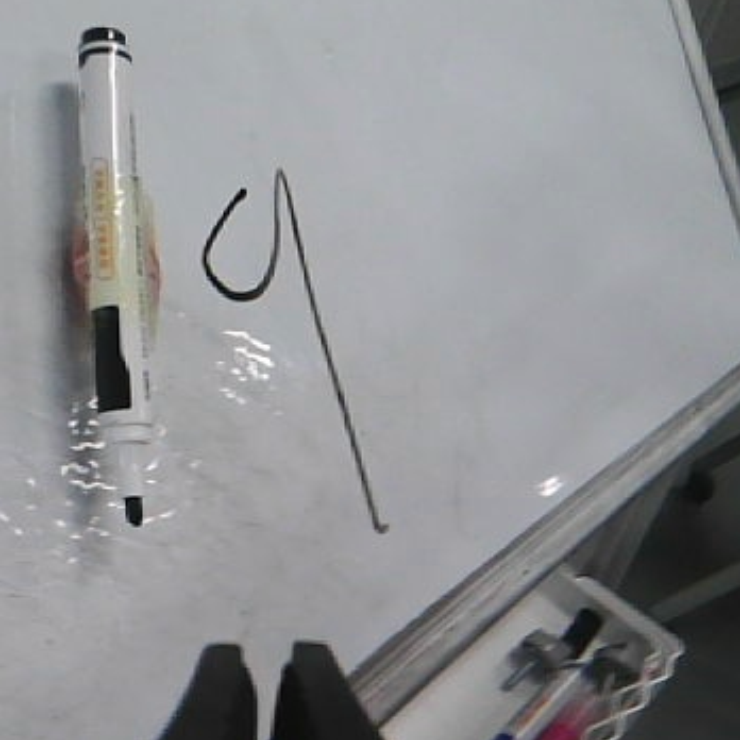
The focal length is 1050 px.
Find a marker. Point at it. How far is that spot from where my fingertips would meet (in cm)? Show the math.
Where the fingertips would meet: pixel (268, 719), depth: about 11.6 cm
Marker: pixel (115, 241), depth: about 28.6 cm
Forward = object depth - fingertip depth = 28.6 - 11.6 = 17.0 cm
Right of the fingertips: about -4.2 cm
Down from the fingertips: about -8.2 cm
Straight-line distance = sqrt(forward^2 + right^2 + down^2) = sqrt(17.0^2 + (-4.2)^2 + (-8.2)^2) = 19.3 cm
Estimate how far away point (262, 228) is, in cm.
35.5
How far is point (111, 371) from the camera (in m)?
0.280
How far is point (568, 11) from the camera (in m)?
0.527
